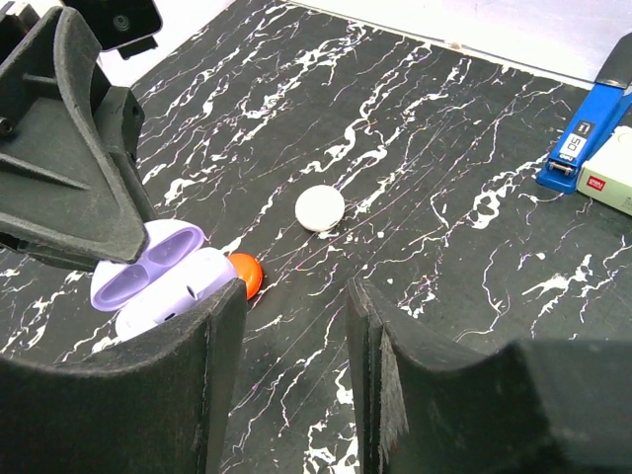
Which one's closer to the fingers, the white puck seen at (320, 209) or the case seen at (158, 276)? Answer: The case
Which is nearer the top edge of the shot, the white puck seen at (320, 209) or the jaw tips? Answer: The white puck seen at (320, 209)
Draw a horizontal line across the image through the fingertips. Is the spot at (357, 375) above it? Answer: No
